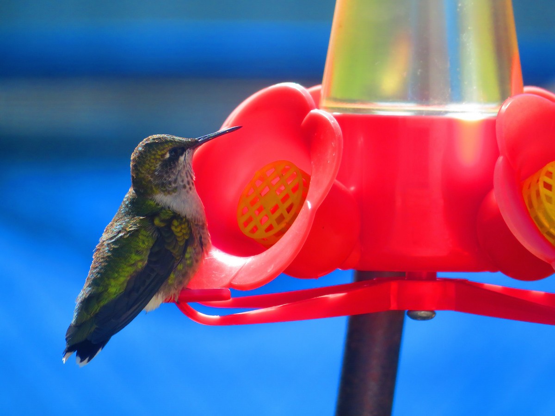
1. Give me the depth of the yellow feeding port at column 272, row 201.
1. 270 mm
2. 188 mm
1. 270 mm
2. How far away from the viewer does point column 353, row 245 sit?
1. 249 mm
2. 124 mm
1. 249 mm
3. Where along the depth axis is the hummingbird at column 144, row 244, counting from the camera?
1. 77 mm
2. 150 mm
3. 294 mm
3. 294 mm
4. is the camera less than 200 mm away from point column 471, row 24
1. Yes
2. No
2. No
5. I'm checking: point column 378, row 154 further than 200 mm from the camera?
1. No
2. Yes
2. Yes
6. Could you estimate how far point column 350, row 152 is from the camera?
1. 154 mm
2. 257 mm
2. 257 mm
